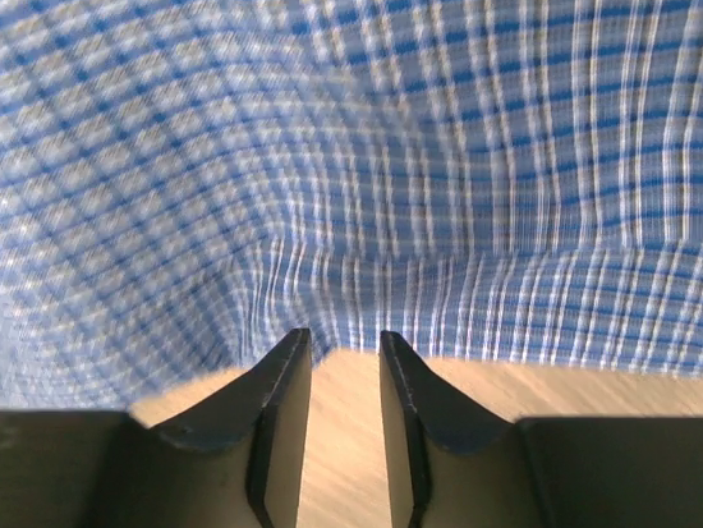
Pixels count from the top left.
distance camera point (534, 325)
(Unit: millimetres) Answer: 160 mm
How far are point (7, 154) and point (524, 526) from each other? (Unit: millimetres) Answer: 147 mm
What's the camera's distance to point (666, 303)? (Unit: millimetres) Answer: 150 mm
What's the camera's distance to point (58, 41)? (Unit: millimetres) Answer: 122 mm
How much greater is the camera distance to point (428, 62) than to point (524, 526)? (Unit: millimetres) Answer: 88 mm
what depth is point (7, 154) at
(Unit: millimetres) Answer: 129 mm
Any idea how far point (666, 303) is from point (58, 41)? (Unit: millimetres) Answer: 181 mm
